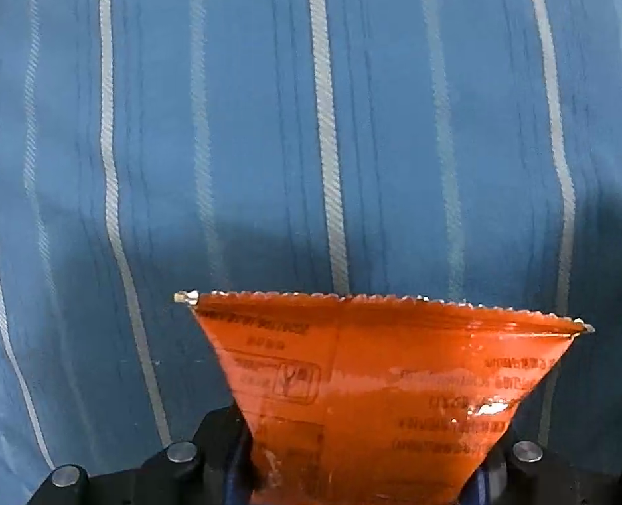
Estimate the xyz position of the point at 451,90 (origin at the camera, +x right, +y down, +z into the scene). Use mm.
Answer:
(53, -64, 142)

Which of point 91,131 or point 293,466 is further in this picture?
point 91,131

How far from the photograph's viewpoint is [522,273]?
153 millimetres

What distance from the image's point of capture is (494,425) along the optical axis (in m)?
0.065

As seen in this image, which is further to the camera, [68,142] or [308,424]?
[68,142]

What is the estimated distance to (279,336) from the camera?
73mm

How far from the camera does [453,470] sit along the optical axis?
0.067 metres

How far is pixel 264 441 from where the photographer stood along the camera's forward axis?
0.247 ft

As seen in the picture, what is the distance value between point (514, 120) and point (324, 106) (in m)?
0.076

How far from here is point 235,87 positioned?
0.484 feet

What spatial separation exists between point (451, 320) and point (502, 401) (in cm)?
1.9

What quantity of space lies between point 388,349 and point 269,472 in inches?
1.52

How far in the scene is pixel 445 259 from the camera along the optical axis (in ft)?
0.508

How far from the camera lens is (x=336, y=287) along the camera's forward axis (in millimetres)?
160

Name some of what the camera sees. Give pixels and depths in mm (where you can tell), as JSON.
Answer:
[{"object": "blue striped cloth", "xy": [348, 79]}, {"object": "orange snack packet", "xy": [382, 405], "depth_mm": 68}]

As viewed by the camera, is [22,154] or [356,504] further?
[22,154]

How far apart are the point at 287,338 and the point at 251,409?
17mm

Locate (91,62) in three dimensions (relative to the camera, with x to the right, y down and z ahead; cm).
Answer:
(-10.1, -8.5, 14.9)
